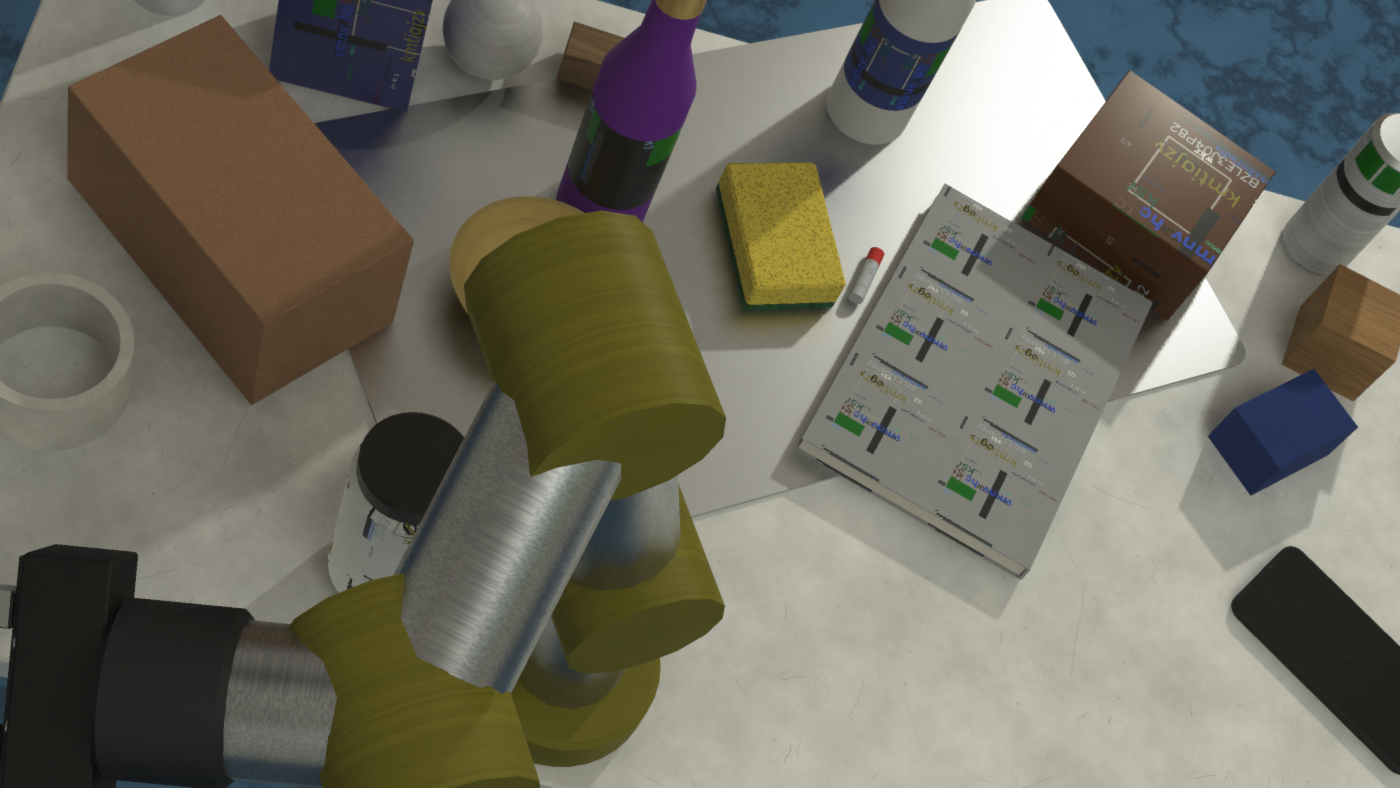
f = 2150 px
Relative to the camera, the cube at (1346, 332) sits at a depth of 146 centimetres.
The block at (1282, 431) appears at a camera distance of 142 centimetres.
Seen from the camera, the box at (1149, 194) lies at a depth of 146 centimetres.
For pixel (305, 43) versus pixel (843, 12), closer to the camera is pixel (305, 43).
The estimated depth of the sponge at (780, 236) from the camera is 141 centimetres.
